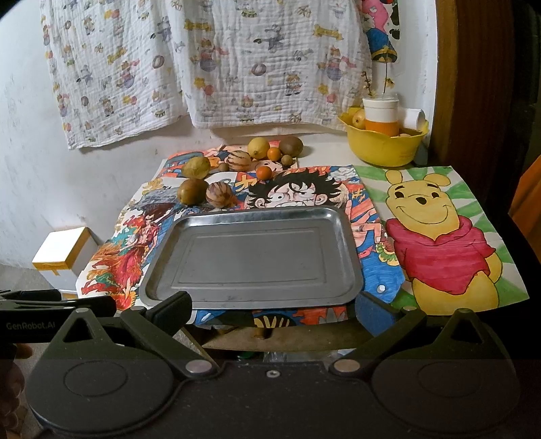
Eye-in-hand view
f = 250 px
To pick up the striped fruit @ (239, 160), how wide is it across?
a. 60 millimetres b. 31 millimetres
a. 60 millimetres
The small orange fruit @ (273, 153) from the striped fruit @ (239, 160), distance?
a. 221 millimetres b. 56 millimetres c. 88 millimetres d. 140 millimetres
c. 88 millimetres
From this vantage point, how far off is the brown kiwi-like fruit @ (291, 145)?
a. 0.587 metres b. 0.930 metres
a. 0.587 metres
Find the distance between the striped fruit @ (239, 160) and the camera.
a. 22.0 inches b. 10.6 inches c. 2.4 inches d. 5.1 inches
a. 22.0 inches
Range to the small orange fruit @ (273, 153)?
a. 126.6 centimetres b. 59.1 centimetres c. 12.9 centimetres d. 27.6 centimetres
b. 59.1 centimetres
